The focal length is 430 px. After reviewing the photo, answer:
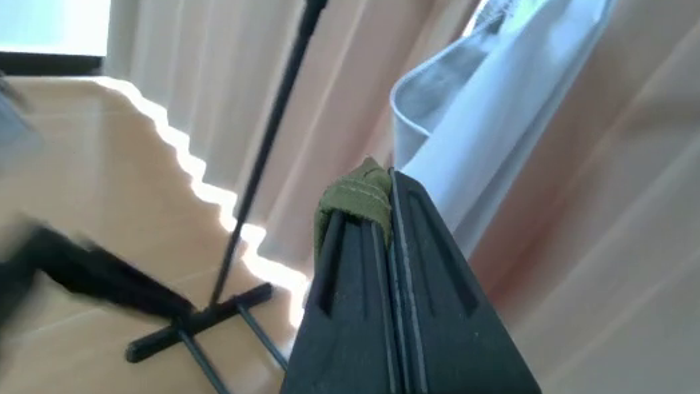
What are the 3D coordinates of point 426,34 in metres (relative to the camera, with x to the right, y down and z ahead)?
(0.137, -0.286, 0.767)

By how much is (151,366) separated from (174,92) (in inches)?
29.88

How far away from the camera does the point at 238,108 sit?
1.12 m

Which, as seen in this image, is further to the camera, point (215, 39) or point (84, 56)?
point (84, 56)

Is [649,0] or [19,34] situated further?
[19,34]

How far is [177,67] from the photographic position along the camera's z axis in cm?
121.6

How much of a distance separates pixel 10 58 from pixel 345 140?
1.29 m

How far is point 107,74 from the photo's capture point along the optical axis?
144.8 cm

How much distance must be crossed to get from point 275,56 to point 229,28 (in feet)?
0.51

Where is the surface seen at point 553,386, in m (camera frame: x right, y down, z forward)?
(0.355, 0.330, 0.746)

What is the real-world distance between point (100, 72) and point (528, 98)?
1.60m

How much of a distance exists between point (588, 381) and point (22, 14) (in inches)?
76.06

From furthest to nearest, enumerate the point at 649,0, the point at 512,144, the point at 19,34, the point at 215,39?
the point at 19,34 → the point at 215,39 → the point at 649,0 → the point at 512,144

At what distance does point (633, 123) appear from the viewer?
0.57 m

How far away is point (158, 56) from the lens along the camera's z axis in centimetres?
124.9

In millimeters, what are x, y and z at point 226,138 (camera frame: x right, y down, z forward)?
(-336, -160, 1193)

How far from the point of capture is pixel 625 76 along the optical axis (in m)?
0.57

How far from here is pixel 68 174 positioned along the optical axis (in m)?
1.17

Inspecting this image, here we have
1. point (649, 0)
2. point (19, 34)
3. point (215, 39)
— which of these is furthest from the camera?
point (19, 34)

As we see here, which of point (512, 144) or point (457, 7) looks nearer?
point (512, 144)

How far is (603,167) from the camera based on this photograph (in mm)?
612

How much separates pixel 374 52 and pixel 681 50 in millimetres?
477

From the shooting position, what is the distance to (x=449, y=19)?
73.6cm
